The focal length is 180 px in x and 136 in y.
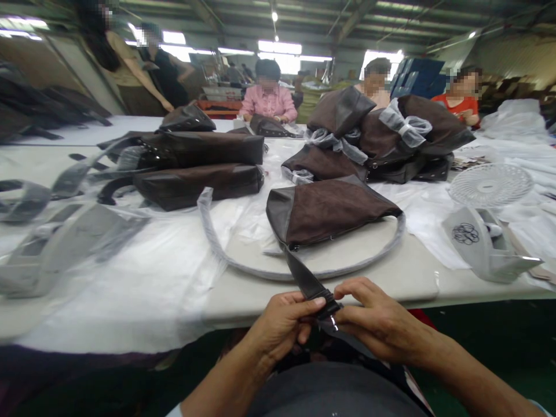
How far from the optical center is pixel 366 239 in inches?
17.04

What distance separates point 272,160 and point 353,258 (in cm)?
62.0

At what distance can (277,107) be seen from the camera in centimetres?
148.0

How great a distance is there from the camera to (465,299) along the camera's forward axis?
0.315m

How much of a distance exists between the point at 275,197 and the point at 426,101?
0.698 meters

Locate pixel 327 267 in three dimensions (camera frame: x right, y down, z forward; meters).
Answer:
(0.107, 0.166, 0.376)

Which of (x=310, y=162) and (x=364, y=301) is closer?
(x=364, y=301)

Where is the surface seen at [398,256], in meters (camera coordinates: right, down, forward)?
(0.290, 0.155, 0.393)

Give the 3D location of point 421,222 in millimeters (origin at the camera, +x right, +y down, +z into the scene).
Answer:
(422, 55, 468)

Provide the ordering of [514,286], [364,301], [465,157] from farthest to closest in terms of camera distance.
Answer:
[465,157], [514,286], [364,301]

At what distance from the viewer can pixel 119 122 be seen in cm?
132.7

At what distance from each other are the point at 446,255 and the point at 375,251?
0.171 meters

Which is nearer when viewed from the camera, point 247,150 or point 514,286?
point 514,286

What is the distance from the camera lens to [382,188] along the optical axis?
1.978ft

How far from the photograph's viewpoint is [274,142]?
1053 millimetres

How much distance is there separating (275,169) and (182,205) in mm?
363

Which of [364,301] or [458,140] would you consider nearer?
[364,301]

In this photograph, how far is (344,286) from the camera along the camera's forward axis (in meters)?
0.240

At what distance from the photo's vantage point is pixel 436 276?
0.337m

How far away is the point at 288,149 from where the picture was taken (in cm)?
95.2

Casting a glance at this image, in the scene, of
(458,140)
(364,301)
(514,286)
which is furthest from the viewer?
(458,140)

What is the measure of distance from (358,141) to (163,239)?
715mm

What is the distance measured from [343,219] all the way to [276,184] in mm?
344
